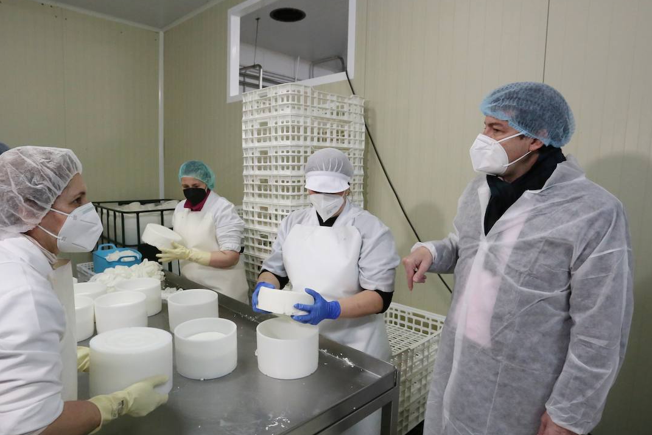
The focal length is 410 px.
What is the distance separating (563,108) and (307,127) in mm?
1237

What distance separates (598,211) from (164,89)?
4.07 m

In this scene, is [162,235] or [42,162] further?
[162,235]

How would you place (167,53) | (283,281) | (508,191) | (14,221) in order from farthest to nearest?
(167,53) > (283,281) > (508,191) > (14,221)

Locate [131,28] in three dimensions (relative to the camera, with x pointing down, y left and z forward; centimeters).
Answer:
(-185, 191, 388)

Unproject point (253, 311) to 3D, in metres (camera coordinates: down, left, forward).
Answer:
(0.35, 0.27, 1.50)

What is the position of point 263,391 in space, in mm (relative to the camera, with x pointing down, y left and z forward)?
(445, 162, 1033)

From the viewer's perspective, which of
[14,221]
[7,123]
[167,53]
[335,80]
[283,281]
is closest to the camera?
[14,221]

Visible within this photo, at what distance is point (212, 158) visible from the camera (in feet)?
11.8

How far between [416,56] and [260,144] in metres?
0.98

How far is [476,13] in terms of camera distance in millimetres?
2092

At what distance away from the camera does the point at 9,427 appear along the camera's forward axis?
2.04 ft

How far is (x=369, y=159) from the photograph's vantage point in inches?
101

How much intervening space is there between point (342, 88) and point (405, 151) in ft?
2.02

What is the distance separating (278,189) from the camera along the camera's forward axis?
225 centimetres

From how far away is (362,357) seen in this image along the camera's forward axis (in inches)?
47.7

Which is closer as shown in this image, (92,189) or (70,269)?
(70,269)

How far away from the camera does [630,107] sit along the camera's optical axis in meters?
1.74

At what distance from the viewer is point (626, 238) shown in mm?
1101

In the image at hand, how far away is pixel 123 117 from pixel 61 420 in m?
3.80

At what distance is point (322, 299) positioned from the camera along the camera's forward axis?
122cm

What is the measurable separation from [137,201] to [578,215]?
3.63m

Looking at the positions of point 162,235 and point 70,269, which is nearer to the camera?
point 70,269
